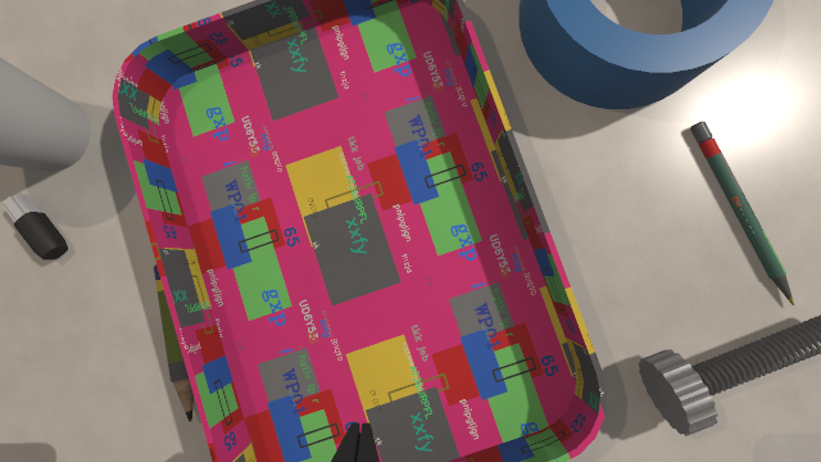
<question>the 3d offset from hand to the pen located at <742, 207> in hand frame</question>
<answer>Right by 19.4 centimetres; up by 2.7 centimetres; forward by 13.4 centimetres.</answer>
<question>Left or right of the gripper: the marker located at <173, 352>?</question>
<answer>Left.</answer>
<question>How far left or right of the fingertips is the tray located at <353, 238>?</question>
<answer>Left by 1.7 centimetres.</answer>
